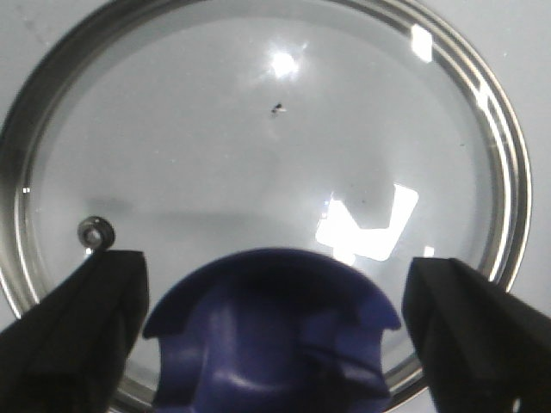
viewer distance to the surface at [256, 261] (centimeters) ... 9.2
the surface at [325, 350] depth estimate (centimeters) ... 10.0
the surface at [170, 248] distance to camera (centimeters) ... 14.9
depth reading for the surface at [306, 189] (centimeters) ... 14.4
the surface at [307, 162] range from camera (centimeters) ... 14.1
